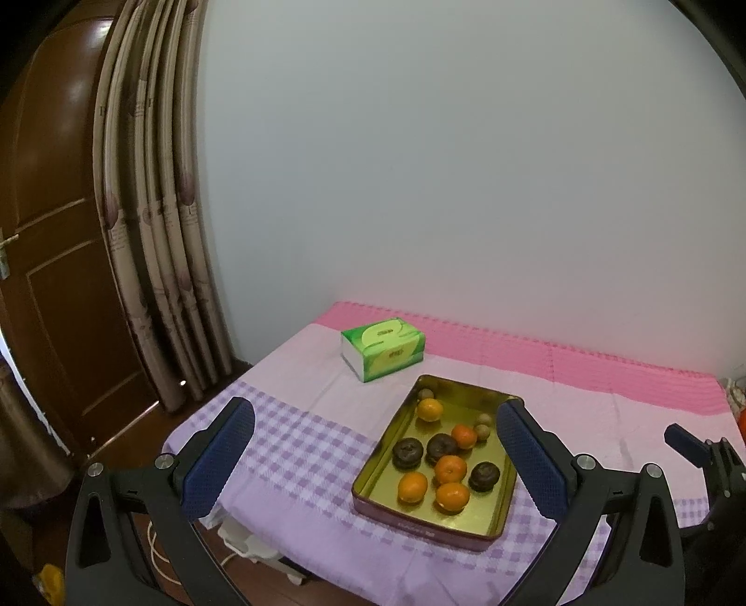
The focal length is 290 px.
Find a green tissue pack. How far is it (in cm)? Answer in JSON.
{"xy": [376, 350], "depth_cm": 49.4}
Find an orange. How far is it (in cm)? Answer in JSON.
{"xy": [452, 497], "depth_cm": 27.1}
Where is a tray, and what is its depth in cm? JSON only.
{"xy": [462, 402], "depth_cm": 43.6}
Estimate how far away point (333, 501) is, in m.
0.296
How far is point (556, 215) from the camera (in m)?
0.478
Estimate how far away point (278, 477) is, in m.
0.323
